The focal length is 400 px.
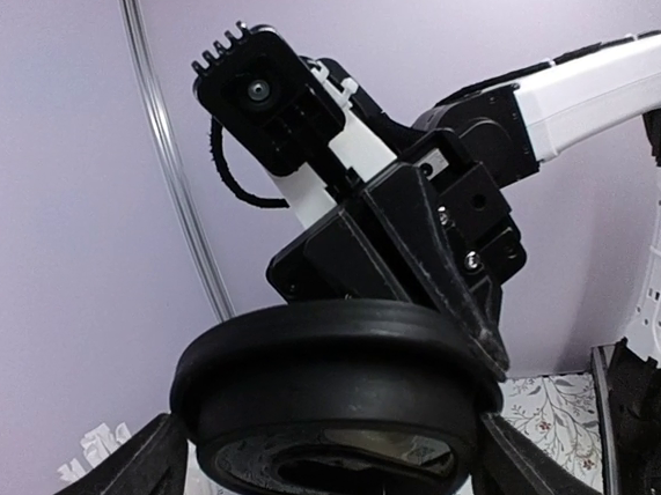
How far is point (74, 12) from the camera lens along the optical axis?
573 mm

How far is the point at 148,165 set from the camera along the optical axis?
74.1 cm

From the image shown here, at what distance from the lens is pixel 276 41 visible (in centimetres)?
11.7

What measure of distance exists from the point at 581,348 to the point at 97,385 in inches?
32.56

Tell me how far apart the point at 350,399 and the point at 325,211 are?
0.341ft

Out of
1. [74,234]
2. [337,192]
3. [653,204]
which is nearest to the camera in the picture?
[337,192]

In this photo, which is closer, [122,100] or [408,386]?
[408,386]

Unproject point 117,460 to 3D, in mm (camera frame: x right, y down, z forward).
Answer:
(-44, 45, 66)

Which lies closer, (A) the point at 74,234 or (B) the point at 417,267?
(B) the point at 417,267

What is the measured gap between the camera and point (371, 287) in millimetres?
118

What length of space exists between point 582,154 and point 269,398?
56.2cm

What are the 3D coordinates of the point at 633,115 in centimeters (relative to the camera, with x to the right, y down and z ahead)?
(21.8, -9.4, 21.5)

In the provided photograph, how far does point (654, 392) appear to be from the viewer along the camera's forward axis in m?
0.280

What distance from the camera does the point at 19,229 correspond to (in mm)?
491

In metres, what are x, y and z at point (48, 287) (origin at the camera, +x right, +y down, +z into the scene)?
(-0.457, 0.067, 0.526)

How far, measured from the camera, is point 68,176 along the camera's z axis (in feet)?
1.897

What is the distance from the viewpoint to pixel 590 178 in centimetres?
47.4

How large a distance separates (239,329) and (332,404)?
2.4 centimetres

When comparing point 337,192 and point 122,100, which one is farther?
point 122,100

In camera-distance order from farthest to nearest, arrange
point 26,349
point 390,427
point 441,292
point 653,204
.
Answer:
point 26,349 > point 653,204 > point 441,292 > point 390,427

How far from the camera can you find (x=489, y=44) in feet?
1.563

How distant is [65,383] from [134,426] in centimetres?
16.3

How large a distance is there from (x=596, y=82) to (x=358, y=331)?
9.90 inches
